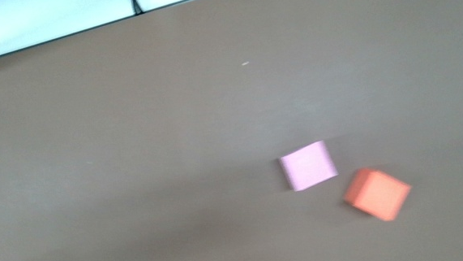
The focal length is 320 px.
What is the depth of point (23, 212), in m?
0.602
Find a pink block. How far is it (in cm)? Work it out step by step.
Position in the image: (309, 166)
Opposite edges: (301, 149), (316, 184)
Size in pixels = √((316 - 301)² + (184 - 149)²) = 38 px
True size ≈ 6.1 cm
Depth = focal length × true size / size in pixels = 320 × 6.1 / 38 = 51.4 cm
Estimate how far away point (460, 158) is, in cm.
53.4
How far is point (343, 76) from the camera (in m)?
0.542
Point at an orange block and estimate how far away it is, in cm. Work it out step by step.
Position in the image: (375, 193)
Opposite edges: (367, 212), (386, 174)
Size in pixels = √((386 - 367)² + (212 - 174)²) = 42 px
True size ≈ 6.6 cm
Depth = focal length × true size / size in pixels = 320 × 6.6 / 42 = 50.3 cm
